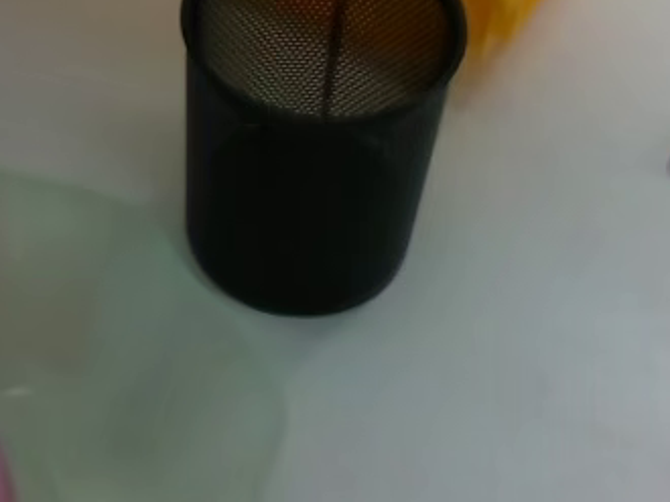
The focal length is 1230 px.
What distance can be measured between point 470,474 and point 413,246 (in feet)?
0.278

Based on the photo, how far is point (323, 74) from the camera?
17.00 inches

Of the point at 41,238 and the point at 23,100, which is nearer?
the point at 41,238

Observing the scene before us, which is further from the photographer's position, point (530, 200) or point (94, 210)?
point (530, 200)

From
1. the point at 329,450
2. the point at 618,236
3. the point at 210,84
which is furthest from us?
the point at 618,236

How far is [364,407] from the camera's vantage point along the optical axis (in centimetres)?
40.6

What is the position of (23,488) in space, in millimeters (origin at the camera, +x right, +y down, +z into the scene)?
(-95, 73, 376)

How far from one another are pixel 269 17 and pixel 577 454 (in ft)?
0.557

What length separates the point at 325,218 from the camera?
37.6 cm

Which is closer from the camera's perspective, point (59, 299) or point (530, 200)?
point (59, 299)

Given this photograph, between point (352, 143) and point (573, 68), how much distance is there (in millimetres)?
181

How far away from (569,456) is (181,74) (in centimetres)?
20.0

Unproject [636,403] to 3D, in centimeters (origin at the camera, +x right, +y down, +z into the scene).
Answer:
(9.5, 4.8, 41.7)

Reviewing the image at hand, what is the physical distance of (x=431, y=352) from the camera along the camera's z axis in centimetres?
41.9

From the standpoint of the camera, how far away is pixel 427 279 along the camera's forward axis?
435 mm

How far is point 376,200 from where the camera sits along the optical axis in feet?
1.236

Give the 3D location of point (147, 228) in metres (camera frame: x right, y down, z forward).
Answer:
(-0.057, -0.007, 0.375)

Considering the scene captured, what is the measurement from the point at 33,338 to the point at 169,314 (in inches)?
1.91

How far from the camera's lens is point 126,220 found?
1.233 ft

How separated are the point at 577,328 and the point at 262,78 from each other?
0.136 metres

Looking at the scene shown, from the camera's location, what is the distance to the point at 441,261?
44.0 centimetres

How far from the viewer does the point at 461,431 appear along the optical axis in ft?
1.328

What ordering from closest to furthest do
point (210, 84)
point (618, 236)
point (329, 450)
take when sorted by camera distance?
point (210, 84) → point (329, 450) → point (618, 236)
